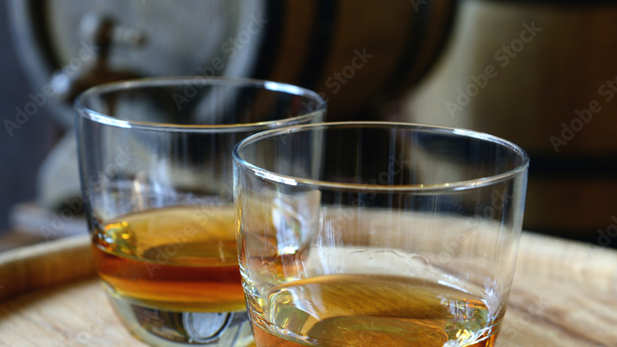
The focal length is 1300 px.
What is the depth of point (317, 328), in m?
0.39
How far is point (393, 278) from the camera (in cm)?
43.0
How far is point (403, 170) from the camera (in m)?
0.44
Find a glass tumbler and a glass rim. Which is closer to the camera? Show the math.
Glass tumbler: at (377, 268), depth ≈ 43.2 cm
Glass rim: at (384, 187), depth ≈ 36.2 cm
Compare the depths: 36.2 < 43.2
Closer: glass rim
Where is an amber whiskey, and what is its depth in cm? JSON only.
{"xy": [375, 336], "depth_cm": 38.8}
